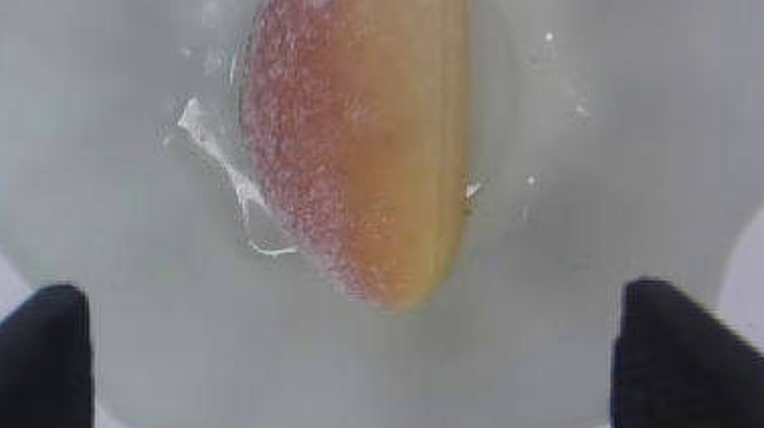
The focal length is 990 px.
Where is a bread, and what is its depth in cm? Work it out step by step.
Pixel: (362, 122)
Edges: (243, 97), (467, 97)
Apparent span = 467 − 243 = 224 px
Actual span ≈ 6.1 cm
Depth = focal length × actual span / apparent span = 990 × 6.1 / 224 = 27.0 cm
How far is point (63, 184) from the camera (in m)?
0.279
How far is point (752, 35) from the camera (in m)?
0.259
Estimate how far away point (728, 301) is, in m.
0.310
